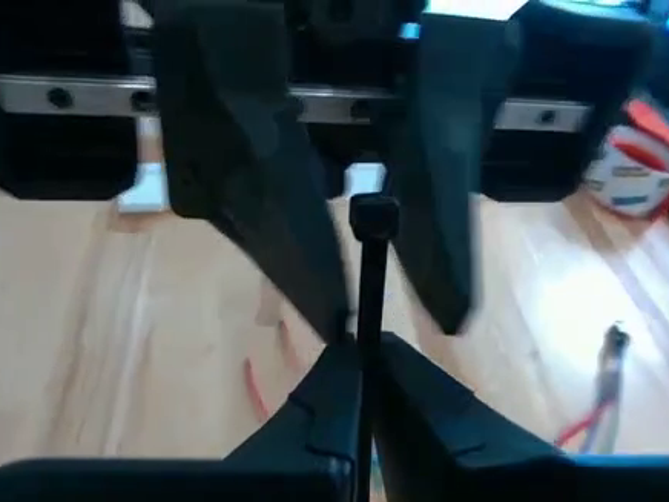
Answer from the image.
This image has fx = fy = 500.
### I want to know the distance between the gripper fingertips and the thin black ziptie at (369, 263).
2.3 cm

